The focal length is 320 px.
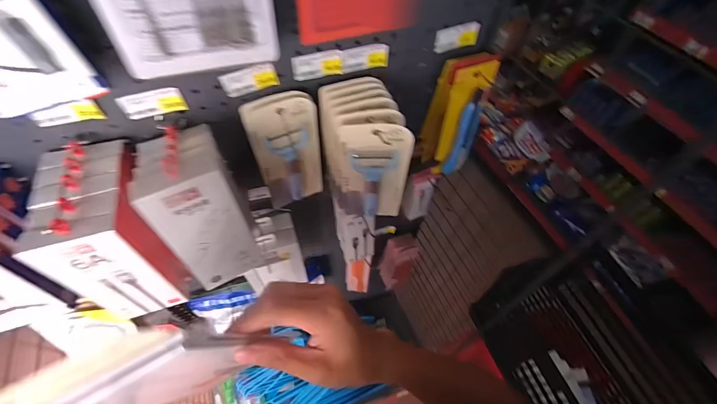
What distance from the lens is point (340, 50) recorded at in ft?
1.312

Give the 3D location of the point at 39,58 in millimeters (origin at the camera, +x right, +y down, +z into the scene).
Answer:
(-243, -109, 246)

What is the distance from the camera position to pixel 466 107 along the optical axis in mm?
487

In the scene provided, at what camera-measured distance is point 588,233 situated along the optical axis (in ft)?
5.023

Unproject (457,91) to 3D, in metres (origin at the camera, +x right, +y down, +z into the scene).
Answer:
(0.141, -0.158, 0.464)

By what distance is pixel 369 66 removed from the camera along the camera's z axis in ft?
1.412

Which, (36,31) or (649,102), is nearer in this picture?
(36,31)

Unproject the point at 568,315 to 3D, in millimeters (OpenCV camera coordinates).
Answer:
(662, 360, 1024)

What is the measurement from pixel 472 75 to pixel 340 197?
0.260m

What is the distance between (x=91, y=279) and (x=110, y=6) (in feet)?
0.918

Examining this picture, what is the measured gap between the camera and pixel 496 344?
0.900m

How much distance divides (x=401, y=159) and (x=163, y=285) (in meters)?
0.339

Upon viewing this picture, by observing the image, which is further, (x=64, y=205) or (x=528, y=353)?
(x=528, y=353)

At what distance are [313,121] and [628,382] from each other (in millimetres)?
1113

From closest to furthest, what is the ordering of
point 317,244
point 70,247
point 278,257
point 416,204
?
1. point 70,247
2. point 278,257
3. point 416,204
4. point 317,244

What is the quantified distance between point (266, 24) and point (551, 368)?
0.872 meters

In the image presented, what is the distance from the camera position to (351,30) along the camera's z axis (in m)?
0.365

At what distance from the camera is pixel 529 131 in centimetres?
172.3

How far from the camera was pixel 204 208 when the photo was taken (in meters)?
0.343

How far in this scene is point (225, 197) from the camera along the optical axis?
344mm

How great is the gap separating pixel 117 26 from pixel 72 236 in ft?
0.669

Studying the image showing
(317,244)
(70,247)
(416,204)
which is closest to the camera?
(70,247)

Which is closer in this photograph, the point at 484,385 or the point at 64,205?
the point at 64,205
